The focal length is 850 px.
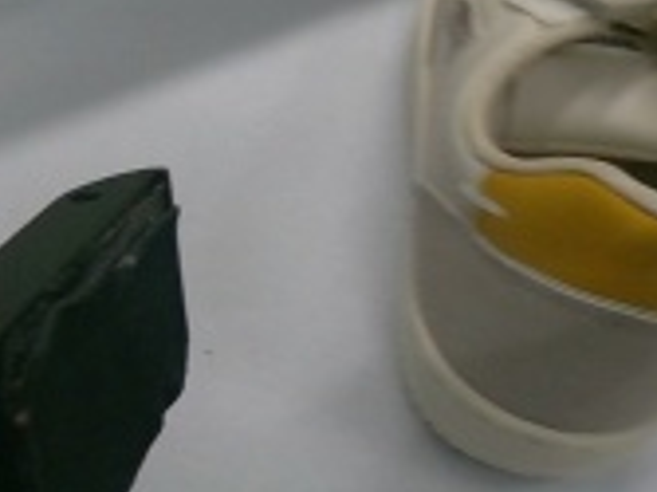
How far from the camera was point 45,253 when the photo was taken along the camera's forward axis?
0.281ft

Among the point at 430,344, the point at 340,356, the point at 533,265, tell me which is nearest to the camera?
the point at 533,265

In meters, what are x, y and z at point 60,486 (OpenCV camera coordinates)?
(-0.023, 0.021, 0.080)

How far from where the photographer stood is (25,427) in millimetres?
75

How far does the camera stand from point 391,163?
208 mm

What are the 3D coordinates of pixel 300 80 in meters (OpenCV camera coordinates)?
(-0.006, -0.042, 0.218)

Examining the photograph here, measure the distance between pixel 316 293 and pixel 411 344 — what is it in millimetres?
29

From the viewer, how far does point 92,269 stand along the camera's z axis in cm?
8.5

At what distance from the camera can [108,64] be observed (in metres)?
0.21

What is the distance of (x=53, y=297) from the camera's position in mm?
80

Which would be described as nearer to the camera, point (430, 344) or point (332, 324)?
point (430, 344)

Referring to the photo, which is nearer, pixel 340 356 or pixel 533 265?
pixel 533 265

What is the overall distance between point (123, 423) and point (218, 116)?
0.418 ft

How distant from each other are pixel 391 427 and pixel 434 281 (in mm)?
36

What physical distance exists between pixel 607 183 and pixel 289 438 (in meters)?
0.08

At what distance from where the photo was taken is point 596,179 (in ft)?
0.40

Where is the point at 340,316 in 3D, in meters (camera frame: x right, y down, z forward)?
(0.003, 0.015, 0.184)

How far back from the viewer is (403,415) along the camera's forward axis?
174 millimetres

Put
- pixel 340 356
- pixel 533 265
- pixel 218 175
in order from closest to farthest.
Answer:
1. pixel 533 265
2. pixel 340 356
3. pixel 218 175

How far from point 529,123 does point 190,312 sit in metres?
0.08

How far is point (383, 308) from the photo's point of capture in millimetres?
186

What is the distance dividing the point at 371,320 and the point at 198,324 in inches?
1.41

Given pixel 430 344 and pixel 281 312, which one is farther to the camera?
pixel 281 312
